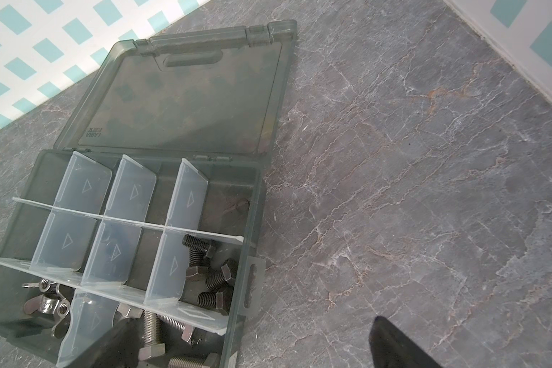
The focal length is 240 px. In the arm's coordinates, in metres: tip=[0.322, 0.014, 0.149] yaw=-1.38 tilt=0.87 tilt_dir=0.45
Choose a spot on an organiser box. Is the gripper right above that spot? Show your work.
Organiser box: pixel (253, 215)
Spot straight below the gripper: (295, 312)
Error right in the image: about -0.025 m
Error up in the image: about 0.074 m
Image right, in the arm's axes = (cos(yaw), sin(yaw)) = (cos(-1.38), sin(-1.38)) = (0.190, -0.982)
Image up, in the arm's axes = (-sin(yaw), cos(yaw)) = (0.982, 0.190)
Move = error right * image right + error up * image up = -0.025 * (0.190, -0.982) + 0.074 * (0.982, 0.190) = (0.068, 0.039) m
New position = tip + move = (0.322, 0.014) + (0.068, 0.039) = (0.390, 0.053) m
Length of the move = sqrt(0.068^2 + 0.039^2) = 0.078 m
Lined up (within 0.02 m)? 0.078 >= 0.02, so no
